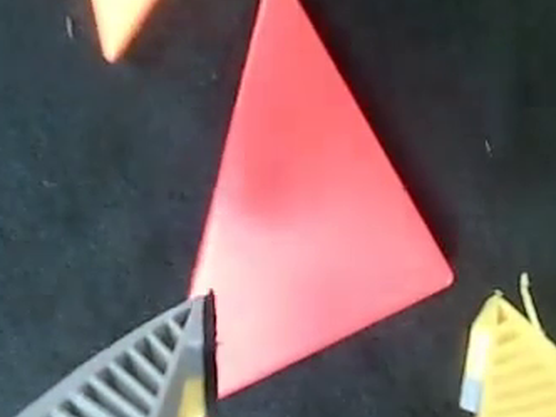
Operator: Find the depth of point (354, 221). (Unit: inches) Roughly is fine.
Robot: Looks like 6 in.
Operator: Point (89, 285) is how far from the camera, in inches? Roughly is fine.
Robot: 6 in or so.
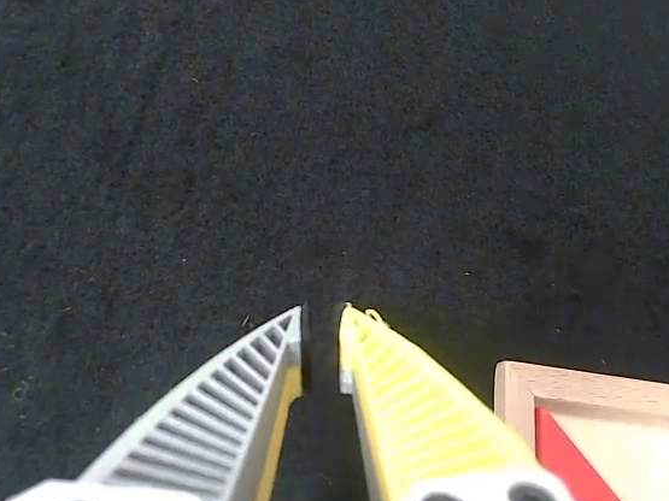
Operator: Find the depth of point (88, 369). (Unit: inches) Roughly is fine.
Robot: Looks like 7 in.
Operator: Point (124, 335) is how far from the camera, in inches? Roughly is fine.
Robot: 7 in or so.
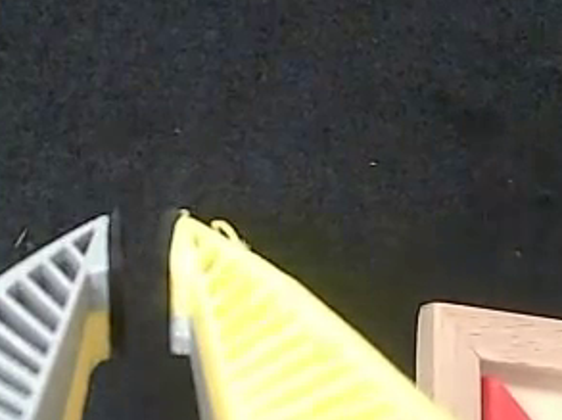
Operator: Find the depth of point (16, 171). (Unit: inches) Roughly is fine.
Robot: Looks like 7 in.
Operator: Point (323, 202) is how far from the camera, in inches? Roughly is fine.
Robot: 8 in or so.
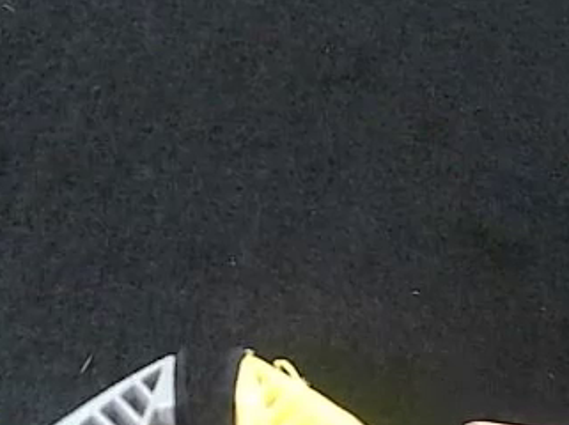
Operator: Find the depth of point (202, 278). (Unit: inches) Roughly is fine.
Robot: Looks like 7 in.
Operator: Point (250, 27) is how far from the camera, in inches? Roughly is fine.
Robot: 9 in or so.
